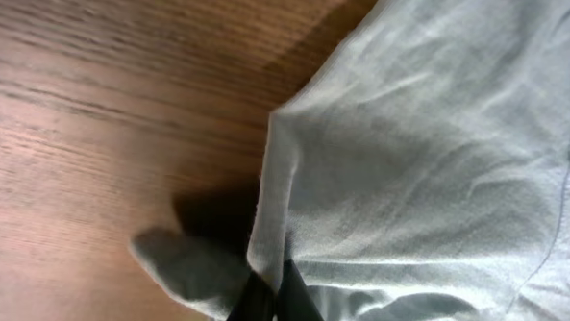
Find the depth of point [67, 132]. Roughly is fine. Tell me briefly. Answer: The range from the camera to point [67, 132] is 10 cm.
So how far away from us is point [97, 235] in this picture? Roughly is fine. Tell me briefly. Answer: In camera coordinates, point [97, 235] has a depth of 13 cm.
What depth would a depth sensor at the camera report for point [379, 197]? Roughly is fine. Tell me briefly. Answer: The depth of point [379, 197] is 12 cm.
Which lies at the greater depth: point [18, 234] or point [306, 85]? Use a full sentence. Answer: Of point [18, 234] and point [306, 85], the one with the larger depth is point [18, 234].
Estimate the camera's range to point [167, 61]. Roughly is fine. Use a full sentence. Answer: From the look of it, point [167, 61] is 9 cm from the camera.
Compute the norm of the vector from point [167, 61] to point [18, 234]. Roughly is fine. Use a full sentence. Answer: The direct distance between point [167, 61] and point [18, 234] works out to 11 cm.
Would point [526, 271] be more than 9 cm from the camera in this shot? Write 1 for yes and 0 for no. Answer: 1
